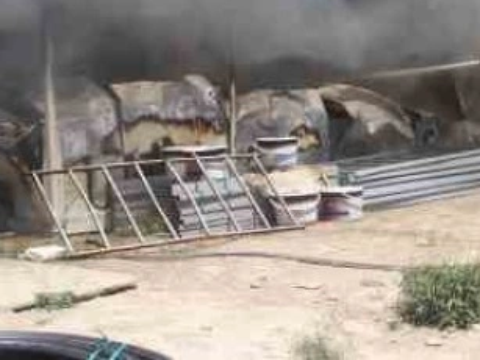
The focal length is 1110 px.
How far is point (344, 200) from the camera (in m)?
9.109
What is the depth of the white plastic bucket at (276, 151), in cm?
920.3
